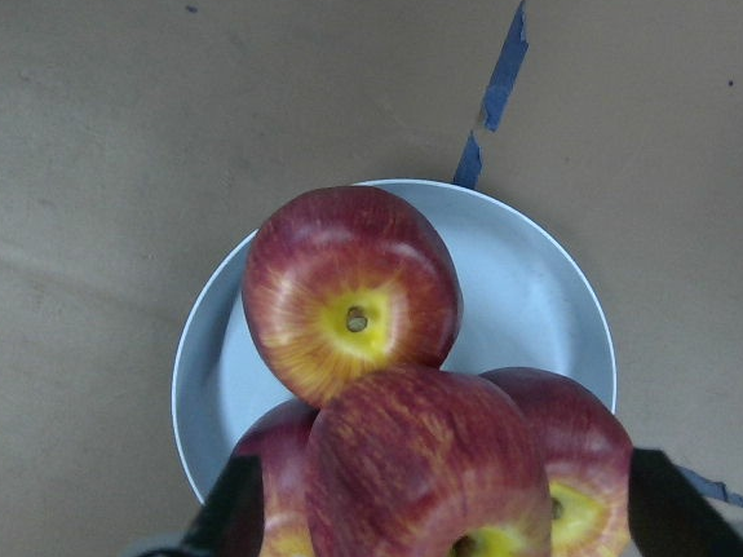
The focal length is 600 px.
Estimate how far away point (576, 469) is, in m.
0.202
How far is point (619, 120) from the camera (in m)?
0.257
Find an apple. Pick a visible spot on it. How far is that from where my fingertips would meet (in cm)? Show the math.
Where the fingertips would meet: pixel (442, 467), depth ≈ 16.0 cm
Apple: pixel (425, 469), depth ≈ 14.0 cm
Ahead = object depth - fingertip depth = 14.0 - 16.0 = -2.0 cm
Right of the fingertips ≈ -0.6 cm
Down from the fingertips ≈ -0.7 cm
Distance = √(ahead² + right² + down²) = √((-2.0)² + (-0.6)² + (-0.7)²) = 2.2 cm
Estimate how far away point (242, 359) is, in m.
0.254
